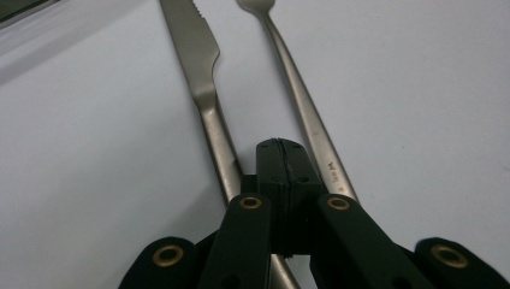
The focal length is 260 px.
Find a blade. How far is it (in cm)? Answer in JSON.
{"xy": [195, 45], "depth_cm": 13.7}
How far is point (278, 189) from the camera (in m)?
0.076
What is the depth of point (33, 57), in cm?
12.9
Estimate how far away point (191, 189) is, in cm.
11.1
